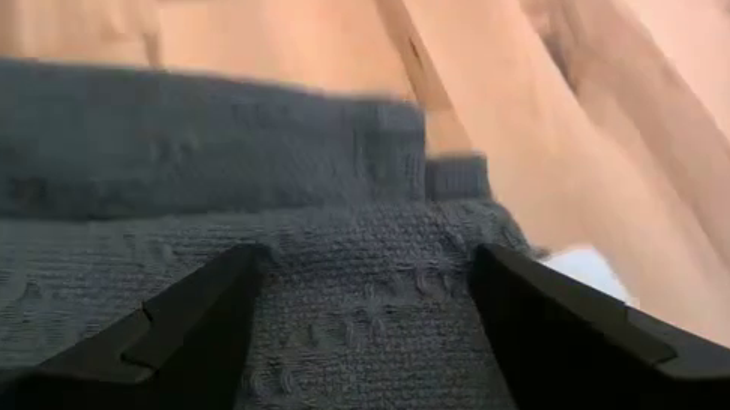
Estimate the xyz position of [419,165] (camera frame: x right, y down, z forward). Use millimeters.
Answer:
(14, -10, 127)

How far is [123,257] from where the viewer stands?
0.102m

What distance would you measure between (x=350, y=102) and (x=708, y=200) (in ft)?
0.383

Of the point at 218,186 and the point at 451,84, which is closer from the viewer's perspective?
the point at 218,186

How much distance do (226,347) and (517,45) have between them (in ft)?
0.477

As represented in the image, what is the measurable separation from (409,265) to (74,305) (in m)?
0.071

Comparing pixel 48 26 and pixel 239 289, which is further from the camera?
pixel 48 26

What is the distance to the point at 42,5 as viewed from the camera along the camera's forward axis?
0.152 metres

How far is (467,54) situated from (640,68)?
0.063m

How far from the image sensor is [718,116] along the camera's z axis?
0.174m

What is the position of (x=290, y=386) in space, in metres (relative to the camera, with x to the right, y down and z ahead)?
(-0.015, 0.035, 0.095)

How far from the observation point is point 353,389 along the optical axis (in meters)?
0.097

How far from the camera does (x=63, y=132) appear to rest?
0.114m

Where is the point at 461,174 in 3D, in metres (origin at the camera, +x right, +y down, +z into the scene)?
(0.025, -0.008, 0.130)

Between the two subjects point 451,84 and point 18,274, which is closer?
point 18,274

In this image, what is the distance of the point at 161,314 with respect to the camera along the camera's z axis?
68 mm

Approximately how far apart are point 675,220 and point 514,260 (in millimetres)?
86

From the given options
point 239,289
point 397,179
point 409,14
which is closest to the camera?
point 239,289

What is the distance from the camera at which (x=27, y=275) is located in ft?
0.322

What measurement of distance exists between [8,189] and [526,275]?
116mm

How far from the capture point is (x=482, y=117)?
15.9 centimetres

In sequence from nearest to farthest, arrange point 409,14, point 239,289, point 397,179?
point 239,289
point 397,179
point 409,14

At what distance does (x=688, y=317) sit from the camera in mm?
141
